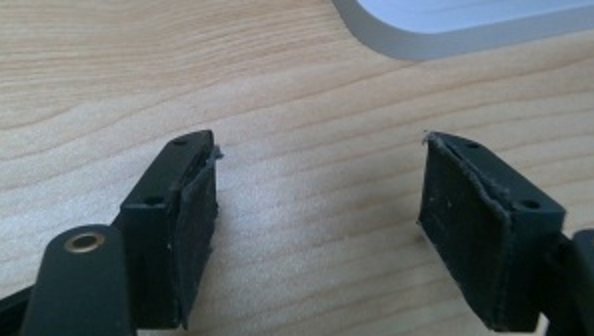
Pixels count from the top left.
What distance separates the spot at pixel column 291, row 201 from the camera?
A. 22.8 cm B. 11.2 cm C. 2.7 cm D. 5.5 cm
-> B
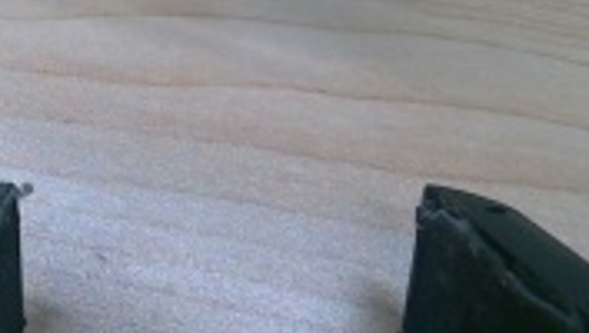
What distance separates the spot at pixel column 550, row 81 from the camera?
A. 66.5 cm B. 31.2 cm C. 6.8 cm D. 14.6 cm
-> D
